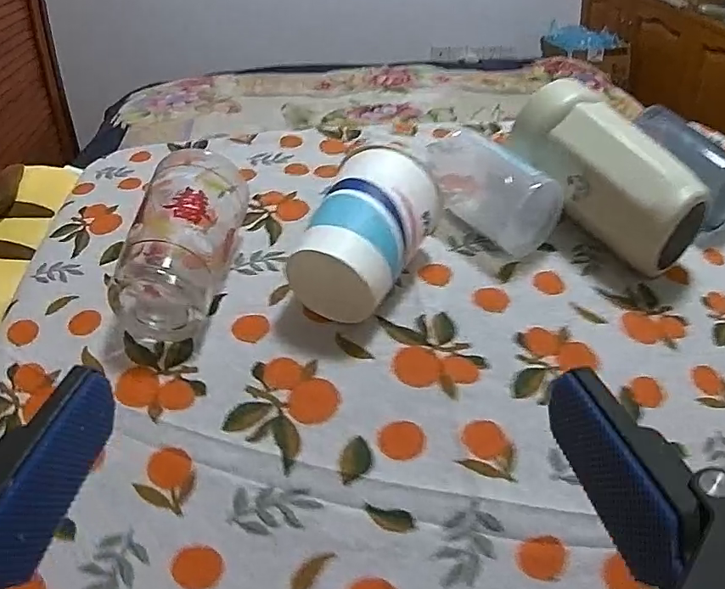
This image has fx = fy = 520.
Operator: What is the depth value of the point at (582, 574)? Don't use digits.
Robot: seventeen centimetres
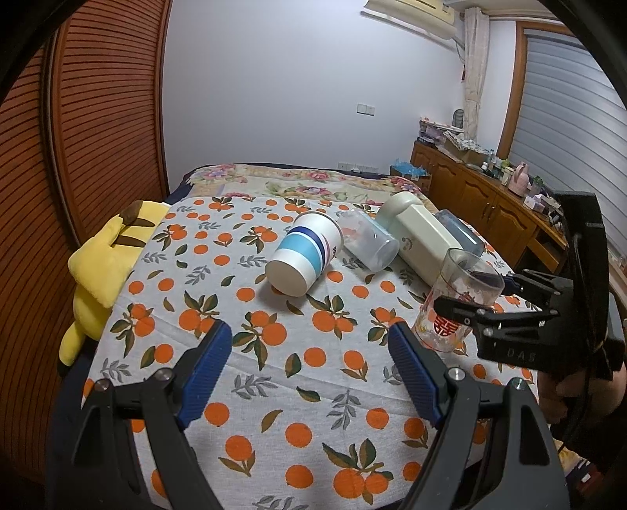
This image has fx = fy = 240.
Operator: What is the depth value of the point at (414, 416)? Don't use digits.
Robot: seventeen centimetres
